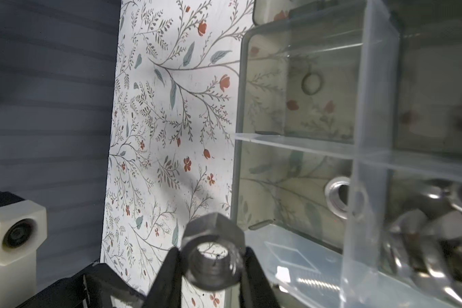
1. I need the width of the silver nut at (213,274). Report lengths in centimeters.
Approximately 2.4 cm.
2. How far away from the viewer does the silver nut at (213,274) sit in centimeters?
About 9.2 cm.
